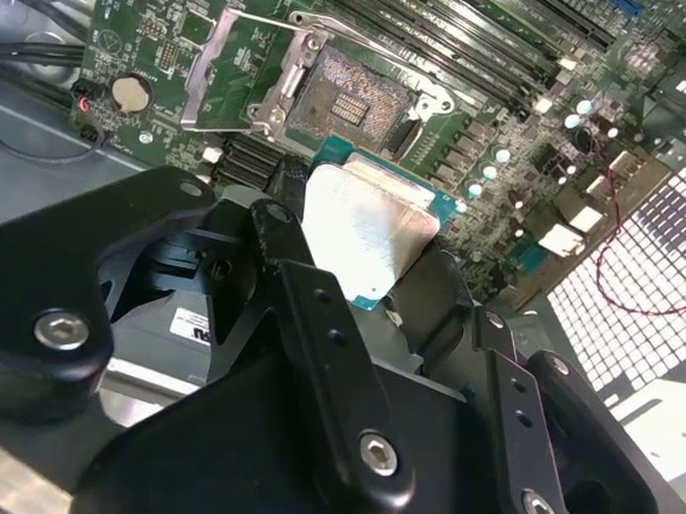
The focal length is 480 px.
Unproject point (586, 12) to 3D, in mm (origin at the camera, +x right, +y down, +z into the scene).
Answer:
(124, -124, 242)

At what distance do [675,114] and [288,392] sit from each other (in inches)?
11.16

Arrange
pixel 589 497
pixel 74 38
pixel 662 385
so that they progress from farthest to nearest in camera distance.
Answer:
pixel 74 38 > pixel 662 385 > pixel 589 497

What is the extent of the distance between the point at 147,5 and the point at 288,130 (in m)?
0.10

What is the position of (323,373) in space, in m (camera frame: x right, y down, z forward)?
(-0.003, 0.017, 0.070)

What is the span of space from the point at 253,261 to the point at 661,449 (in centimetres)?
57.9

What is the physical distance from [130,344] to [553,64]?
9.82 inches

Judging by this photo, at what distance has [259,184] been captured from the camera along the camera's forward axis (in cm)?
30.1

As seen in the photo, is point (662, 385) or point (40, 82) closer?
point (662, 385)

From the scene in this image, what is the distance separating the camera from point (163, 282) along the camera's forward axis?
0.324 feet

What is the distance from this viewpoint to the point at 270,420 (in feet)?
0.22

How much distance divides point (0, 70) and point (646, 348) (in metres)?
0.38

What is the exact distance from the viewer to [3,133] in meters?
0.25

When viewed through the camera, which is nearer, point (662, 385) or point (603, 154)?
point (662, 385)

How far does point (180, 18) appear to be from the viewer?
0.24 m

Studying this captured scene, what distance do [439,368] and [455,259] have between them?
38mm

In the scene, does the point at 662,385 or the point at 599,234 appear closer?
the point at 662,385

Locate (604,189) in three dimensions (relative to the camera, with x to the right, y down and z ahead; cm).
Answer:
(15.5, -4.0, 28.6)

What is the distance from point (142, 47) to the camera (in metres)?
0.25

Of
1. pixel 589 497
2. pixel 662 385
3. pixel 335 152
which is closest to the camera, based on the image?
pixel 589 497

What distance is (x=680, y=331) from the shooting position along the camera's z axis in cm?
22.2

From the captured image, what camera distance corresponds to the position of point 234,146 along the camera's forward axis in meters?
0.28

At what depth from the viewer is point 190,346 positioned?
216 mm
